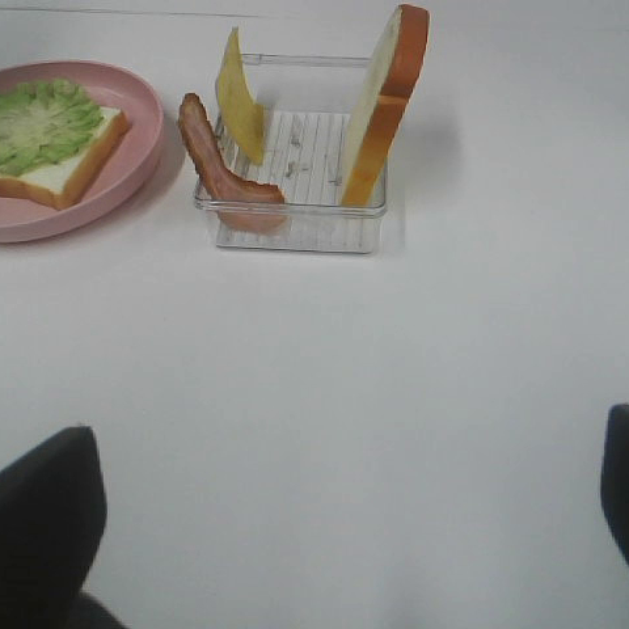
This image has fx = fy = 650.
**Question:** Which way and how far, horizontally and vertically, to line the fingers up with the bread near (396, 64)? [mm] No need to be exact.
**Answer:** 41 mm right, 58 mm up.

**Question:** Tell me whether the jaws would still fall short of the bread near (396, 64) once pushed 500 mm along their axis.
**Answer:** No.

